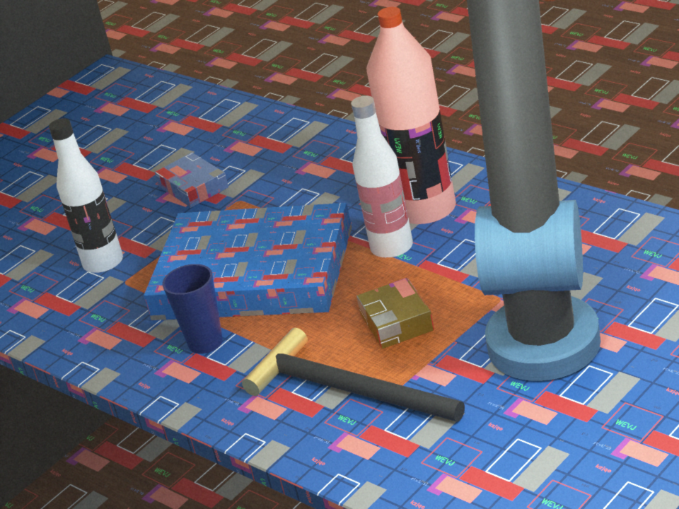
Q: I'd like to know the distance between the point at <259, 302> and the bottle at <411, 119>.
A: 1.0 ft
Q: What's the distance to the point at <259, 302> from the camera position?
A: 7.6 ft
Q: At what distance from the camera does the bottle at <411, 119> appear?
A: 7.7 ft
